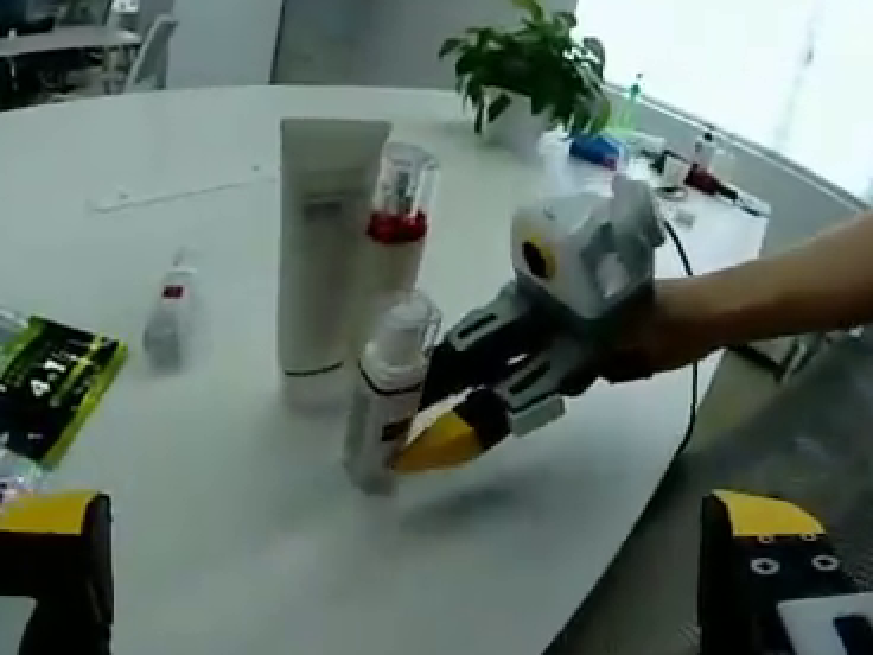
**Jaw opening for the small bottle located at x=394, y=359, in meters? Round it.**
approx. 0.03 m

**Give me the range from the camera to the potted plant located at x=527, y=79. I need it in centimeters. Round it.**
approx. 97 cm

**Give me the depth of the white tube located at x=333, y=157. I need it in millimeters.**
approx. 243 mm

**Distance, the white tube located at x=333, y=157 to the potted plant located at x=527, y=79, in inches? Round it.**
approx. 34 in

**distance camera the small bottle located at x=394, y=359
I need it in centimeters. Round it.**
approx. 24 cm

